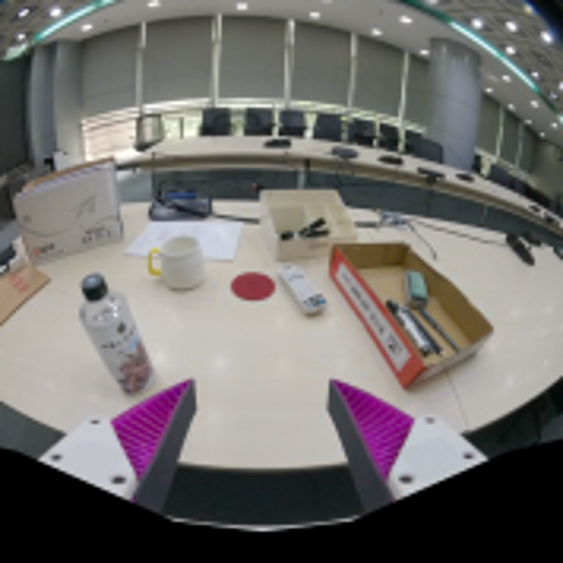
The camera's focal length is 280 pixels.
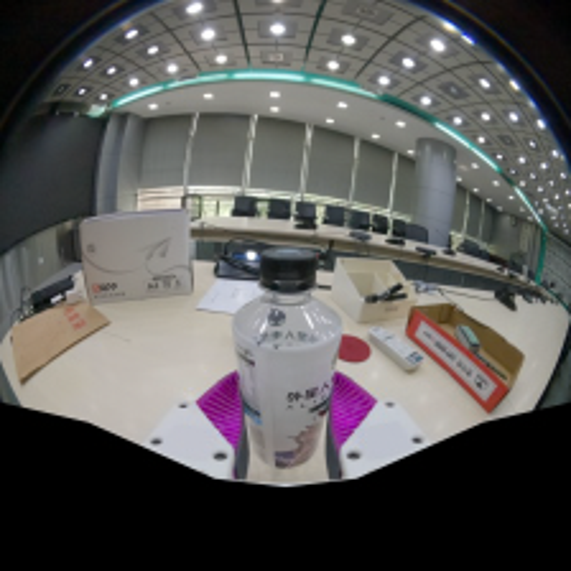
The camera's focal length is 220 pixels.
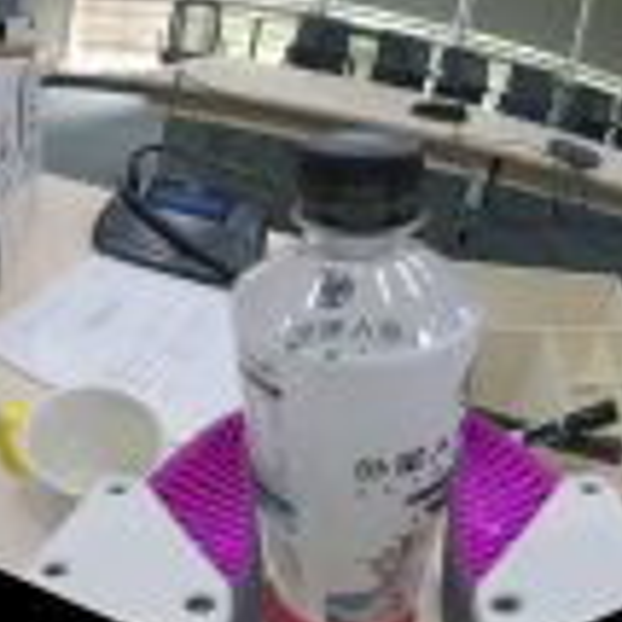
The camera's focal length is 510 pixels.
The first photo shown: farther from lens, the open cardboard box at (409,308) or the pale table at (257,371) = the open cardboard box
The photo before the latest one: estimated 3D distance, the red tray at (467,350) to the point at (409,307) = 26 centimeters
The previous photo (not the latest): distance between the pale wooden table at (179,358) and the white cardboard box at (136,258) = 29 centimeters
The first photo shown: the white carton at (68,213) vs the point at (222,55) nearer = the white carton at (68,213)
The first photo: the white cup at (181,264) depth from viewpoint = 51 centimeters
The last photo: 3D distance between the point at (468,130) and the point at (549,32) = 355 centimeters
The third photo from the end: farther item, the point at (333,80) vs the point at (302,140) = the point at (333,80)
